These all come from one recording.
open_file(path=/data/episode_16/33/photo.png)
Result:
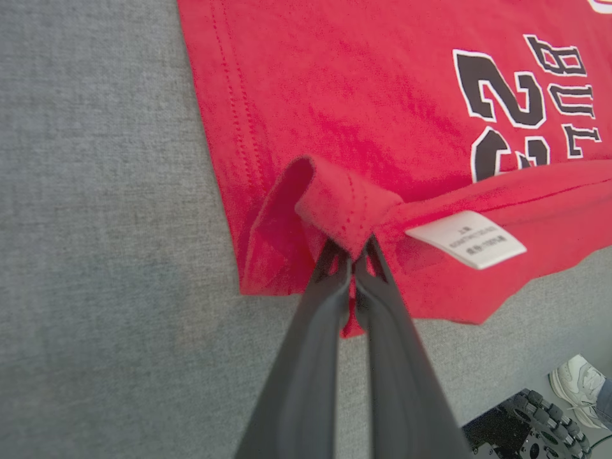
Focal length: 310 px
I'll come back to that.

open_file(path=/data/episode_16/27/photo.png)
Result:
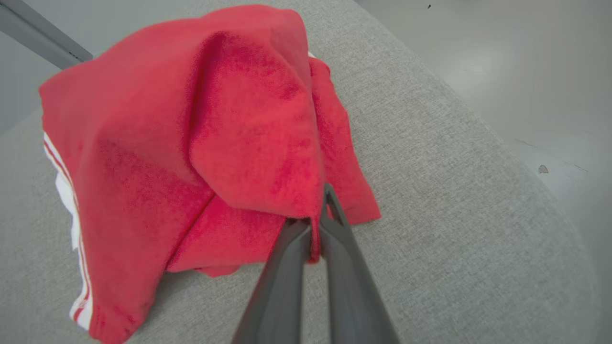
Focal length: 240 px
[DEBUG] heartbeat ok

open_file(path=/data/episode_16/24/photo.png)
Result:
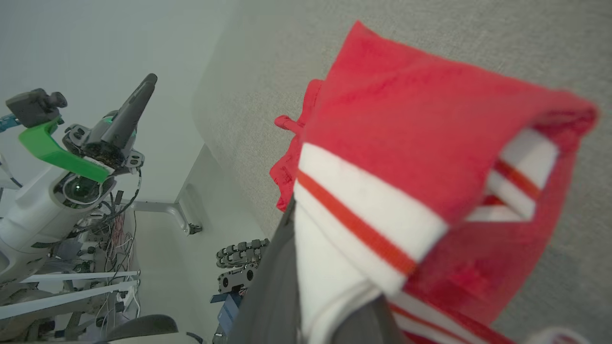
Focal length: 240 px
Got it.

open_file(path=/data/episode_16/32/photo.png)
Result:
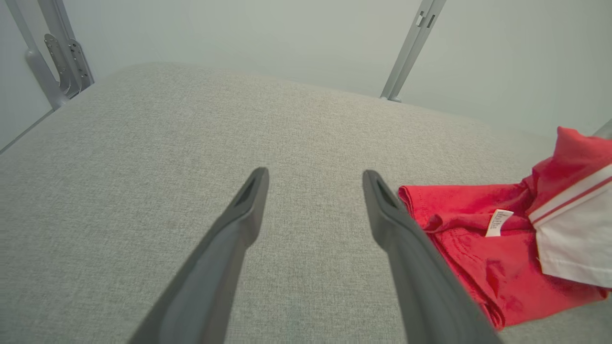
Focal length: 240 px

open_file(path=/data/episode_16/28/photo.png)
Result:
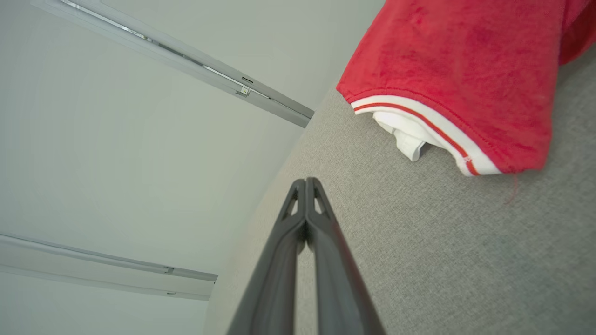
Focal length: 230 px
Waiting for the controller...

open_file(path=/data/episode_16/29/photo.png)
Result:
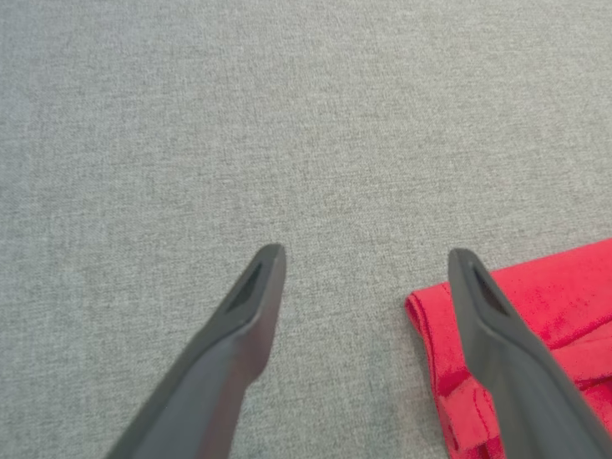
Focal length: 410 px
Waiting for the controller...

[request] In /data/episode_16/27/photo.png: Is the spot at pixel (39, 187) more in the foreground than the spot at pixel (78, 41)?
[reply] yes
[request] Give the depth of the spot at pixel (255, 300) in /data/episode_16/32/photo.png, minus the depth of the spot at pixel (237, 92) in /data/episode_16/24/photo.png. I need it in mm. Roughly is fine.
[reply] -222 mm
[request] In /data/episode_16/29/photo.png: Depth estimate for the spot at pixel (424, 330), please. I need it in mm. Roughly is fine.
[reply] approx. 151 mm
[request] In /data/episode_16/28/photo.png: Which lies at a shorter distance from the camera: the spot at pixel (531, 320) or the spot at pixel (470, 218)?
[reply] the spot at pixel (531, 320)
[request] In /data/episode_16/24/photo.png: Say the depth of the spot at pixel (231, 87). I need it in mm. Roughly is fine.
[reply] approx. 408 mm
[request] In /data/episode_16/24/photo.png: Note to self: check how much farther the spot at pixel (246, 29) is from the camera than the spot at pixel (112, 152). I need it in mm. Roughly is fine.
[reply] approx. 115 mm
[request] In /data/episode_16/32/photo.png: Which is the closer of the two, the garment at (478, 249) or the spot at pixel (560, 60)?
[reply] the garment at (478, 249)
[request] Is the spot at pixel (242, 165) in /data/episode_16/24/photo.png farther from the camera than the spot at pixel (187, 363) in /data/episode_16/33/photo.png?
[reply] yes
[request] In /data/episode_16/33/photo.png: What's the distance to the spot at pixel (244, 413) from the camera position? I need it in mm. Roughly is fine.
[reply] approx. 130 mm
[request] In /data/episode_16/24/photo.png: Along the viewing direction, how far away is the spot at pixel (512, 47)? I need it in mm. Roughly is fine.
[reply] approx. 155 mm
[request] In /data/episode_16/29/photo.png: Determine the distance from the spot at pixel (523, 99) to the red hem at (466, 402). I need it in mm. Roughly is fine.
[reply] approx. 163 mm
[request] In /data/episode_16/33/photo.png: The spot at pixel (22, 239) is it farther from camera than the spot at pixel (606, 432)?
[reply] no
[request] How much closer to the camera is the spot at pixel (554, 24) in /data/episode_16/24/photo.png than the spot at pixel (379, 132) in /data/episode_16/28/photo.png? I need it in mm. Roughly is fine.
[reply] 82 mm
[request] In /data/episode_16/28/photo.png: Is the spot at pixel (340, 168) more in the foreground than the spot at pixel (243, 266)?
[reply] yes
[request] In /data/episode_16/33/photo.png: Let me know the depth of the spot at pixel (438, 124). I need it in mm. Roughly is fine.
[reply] approx. 156 mm
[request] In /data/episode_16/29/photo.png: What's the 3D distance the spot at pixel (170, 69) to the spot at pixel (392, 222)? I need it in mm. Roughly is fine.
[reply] approx. 131 mm
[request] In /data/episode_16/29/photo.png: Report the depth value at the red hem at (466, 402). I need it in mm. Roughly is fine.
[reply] approx. 140 mm
